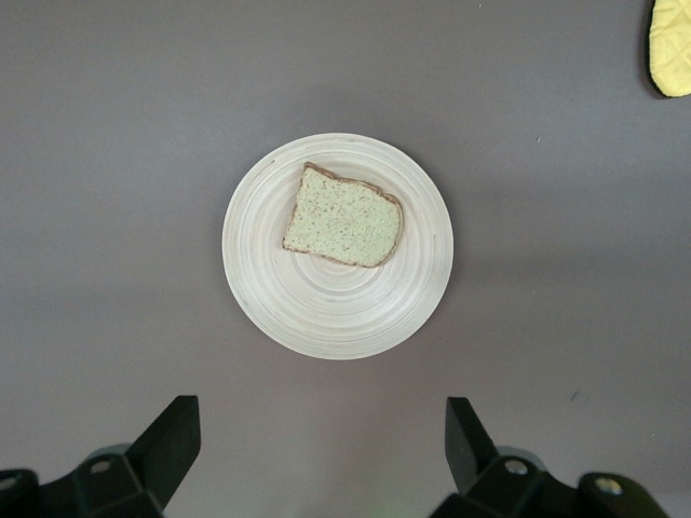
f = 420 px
| the plate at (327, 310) from gripper fingertips | 16.6 in |
